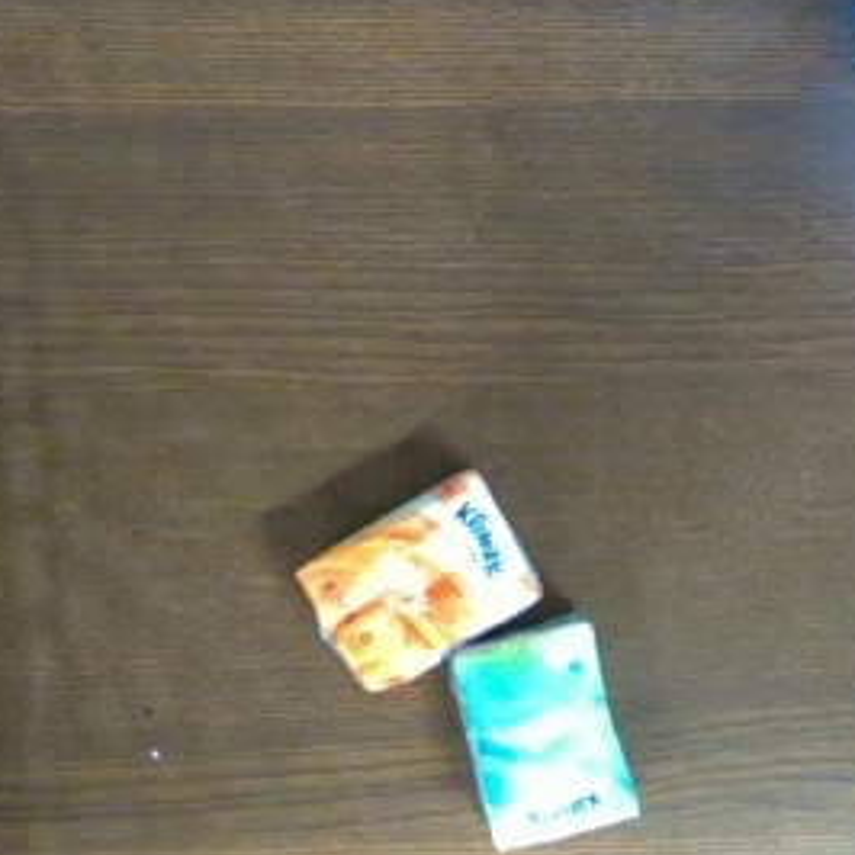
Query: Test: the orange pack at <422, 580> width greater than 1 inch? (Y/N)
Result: Y
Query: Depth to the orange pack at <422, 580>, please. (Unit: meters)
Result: 0.374 meters
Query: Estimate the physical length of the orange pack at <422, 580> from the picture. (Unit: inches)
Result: 2.9 inches
